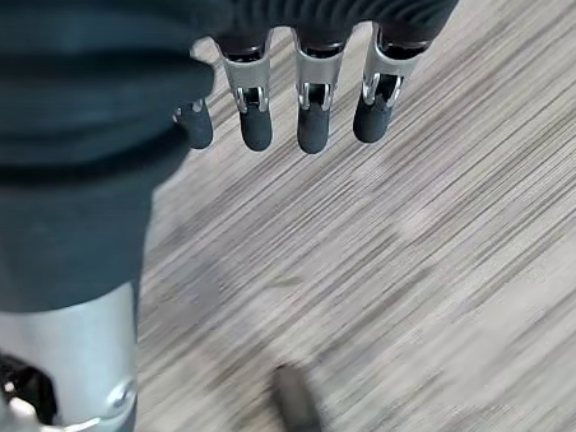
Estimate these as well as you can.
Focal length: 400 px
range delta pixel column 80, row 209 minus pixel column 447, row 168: -552 mm
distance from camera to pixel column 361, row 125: 174 mm
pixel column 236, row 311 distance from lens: 574 mm
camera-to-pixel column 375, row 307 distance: 571 mm
